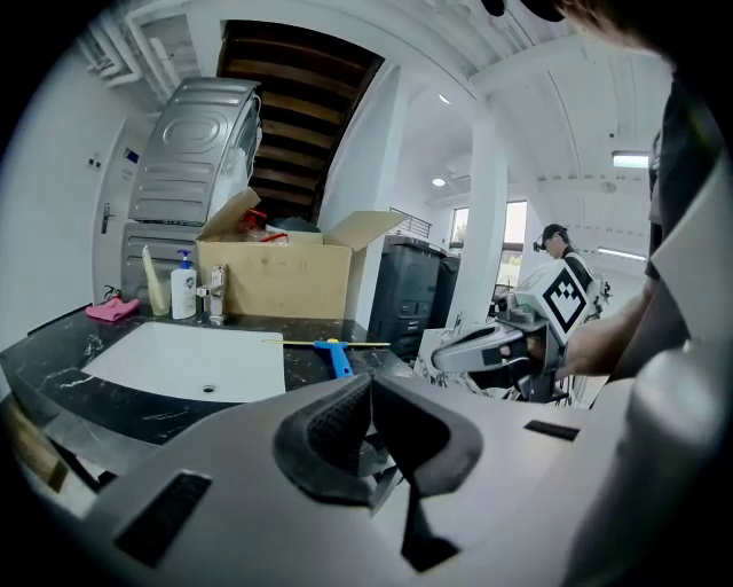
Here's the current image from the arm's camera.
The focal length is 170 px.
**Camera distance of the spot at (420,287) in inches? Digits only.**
48.9

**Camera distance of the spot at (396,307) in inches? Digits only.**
46.2

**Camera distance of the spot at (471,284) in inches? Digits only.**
47.1

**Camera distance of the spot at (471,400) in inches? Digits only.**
2.4

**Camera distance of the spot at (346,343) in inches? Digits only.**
17.8

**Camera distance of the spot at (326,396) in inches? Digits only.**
2.9

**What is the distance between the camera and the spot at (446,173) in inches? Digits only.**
203.1

